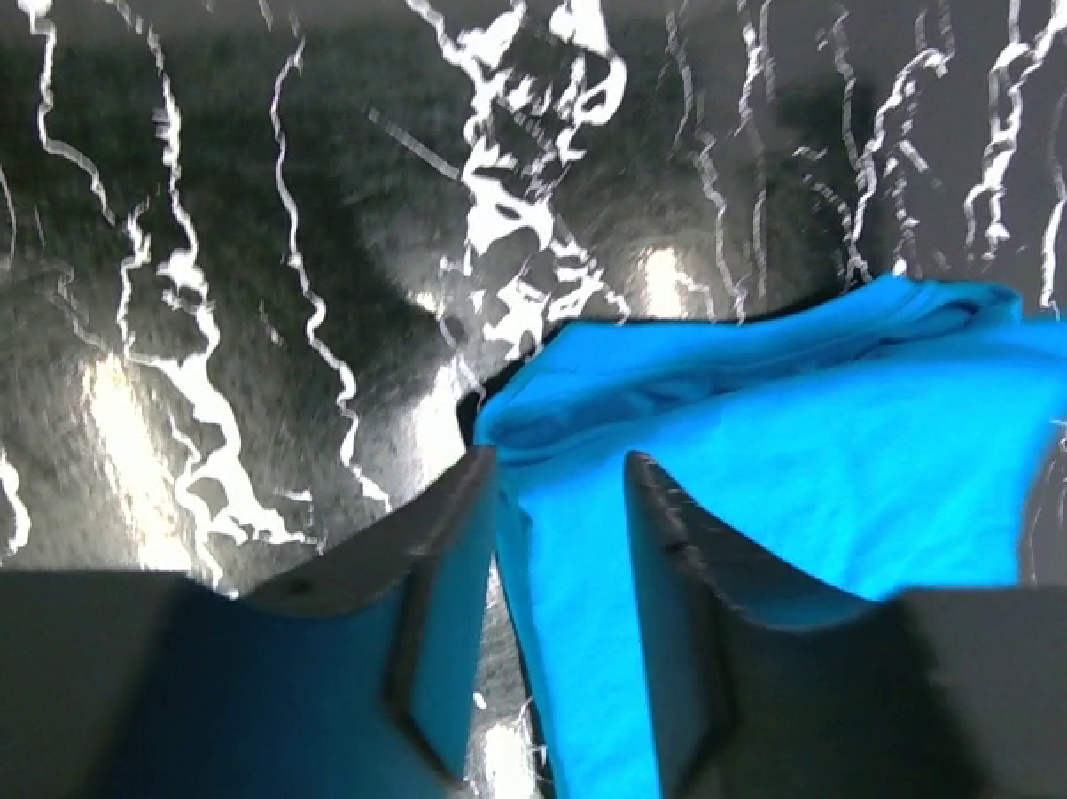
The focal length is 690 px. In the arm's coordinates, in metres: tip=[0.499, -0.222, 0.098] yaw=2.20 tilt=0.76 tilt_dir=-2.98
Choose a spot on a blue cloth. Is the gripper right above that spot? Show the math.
Blue cloth: at (872, 431)
Spot straight below the gripper: (461, 390)
Offset right in the picture ≈ 0.139 m
Offset up in the picture ≈ -0.017 m
Picture right, in the arm's axes = (cos(yaw), sin(yaw)) = (cos(2.20), sin(2.20)) = (-0.589, 0.808)
Picture up, in the arm's axes = (-sin(yaw), cos(yaw)) = (-0.808, -0.589)
Move = offset right × picture right + offset up × picture up = 0.139 × (-0.589, 0.808) + (-0.017) × (-0.808, -0.589) = (-0.068, 0.122) m
Goal = tip + move = (0.499, -0.222) + (-0.068, 0.122) = (0.431, -0.100) m
Distance to move = √((-0.068)² + 0.122²) = 0.140 m
Lined up (within 0.02 m)? 0.140 ≥ 0.02, so no
